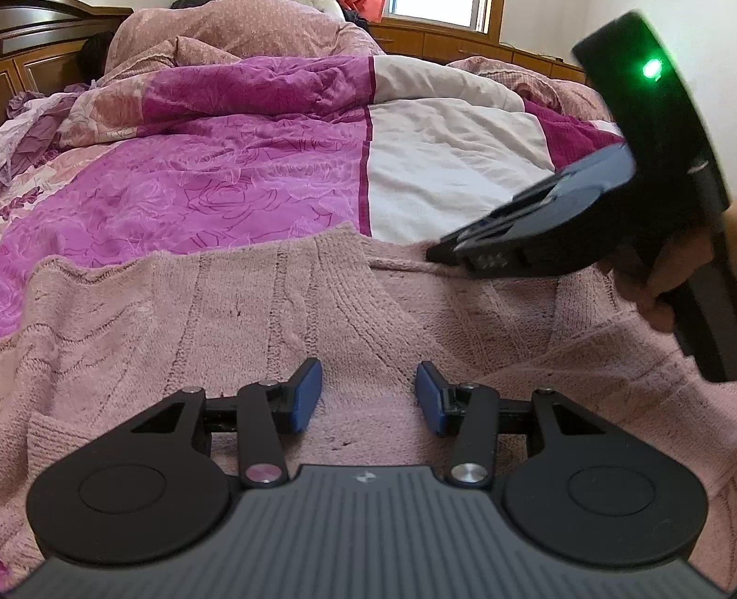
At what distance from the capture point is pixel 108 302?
15.9 centimetres

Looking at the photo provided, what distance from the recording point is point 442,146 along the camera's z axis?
431 mm

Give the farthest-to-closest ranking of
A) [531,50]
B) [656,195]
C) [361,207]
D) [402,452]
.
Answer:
[531,50], [361,207], [402,452], [656,195]

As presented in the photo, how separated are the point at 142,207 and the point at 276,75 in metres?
0.346

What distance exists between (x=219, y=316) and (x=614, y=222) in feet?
0.595

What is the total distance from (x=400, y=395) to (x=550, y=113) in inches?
23.80

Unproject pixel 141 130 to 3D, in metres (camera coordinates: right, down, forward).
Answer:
(-0.382, -0.280, 0.443)

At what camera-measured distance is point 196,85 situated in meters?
0.417

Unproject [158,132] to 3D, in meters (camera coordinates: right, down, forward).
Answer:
(-0.349, -0.273, 0.453)

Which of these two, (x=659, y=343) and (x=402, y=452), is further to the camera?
(x=659, y=343)

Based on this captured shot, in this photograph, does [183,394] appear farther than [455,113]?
No

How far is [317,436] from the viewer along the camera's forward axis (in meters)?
0.126

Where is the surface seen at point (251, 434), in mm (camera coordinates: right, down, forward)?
(-27, 32, 74)

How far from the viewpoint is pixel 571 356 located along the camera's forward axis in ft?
0.511

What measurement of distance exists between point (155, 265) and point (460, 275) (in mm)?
188

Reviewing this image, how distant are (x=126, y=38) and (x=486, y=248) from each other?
1296 millimetres

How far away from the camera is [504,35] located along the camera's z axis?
1998 mm

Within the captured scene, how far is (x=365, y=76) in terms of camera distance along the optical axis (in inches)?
19.15

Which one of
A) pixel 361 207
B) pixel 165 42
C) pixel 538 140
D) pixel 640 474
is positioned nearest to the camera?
pixel 640 474

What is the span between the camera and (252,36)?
695mm

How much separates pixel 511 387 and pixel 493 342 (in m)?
0.040

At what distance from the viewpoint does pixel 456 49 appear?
178.0 centimetres

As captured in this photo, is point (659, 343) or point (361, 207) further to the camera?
point (361, 207)
